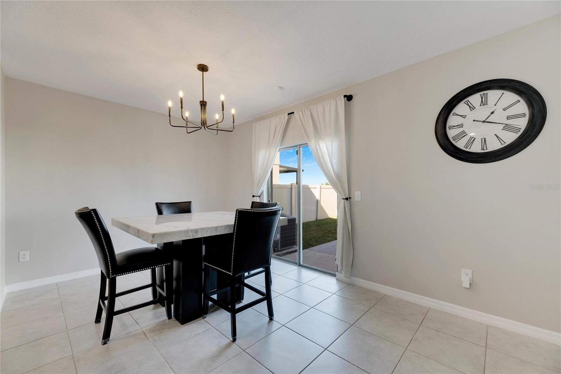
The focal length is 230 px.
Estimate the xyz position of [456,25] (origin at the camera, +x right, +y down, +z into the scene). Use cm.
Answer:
(144, -132, 187)

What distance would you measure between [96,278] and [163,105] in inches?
105

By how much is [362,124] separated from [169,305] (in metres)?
2.85

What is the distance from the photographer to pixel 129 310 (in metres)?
1.76

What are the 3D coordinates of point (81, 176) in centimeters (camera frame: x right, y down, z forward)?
(-278, -14, 318)

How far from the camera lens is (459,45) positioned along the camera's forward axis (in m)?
2.12

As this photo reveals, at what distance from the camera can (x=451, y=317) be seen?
6.98 feet

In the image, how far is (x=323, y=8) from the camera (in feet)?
5.54

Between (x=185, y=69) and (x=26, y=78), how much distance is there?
201 centimetres

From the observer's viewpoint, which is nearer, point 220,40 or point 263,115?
point 220,40

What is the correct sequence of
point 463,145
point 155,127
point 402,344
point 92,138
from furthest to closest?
1. point 155,127
2. point 92,138
3. point 463,145
4. point 402,344

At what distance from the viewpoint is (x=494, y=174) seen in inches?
78.7

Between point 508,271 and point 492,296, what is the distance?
0.27m

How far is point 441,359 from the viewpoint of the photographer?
159 cm

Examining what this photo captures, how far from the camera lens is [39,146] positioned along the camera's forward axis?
114 inches

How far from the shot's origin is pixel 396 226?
2572 mm

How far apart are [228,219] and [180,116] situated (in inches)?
114

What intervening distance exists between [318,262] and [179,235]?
245 cm

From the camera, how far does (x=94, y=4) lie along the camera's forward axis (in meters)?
1.63

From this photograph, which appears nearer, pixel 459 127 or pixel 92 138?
pixel 459 127

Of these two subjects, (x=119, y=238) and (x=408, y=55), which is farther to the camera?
(x=119, y=238)

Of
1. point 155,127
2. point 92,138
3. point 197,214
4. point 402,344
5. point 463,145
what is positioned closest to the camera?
point 402,344

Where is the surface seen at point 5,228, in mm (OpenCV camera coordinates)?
(-3217, 487, 2672)
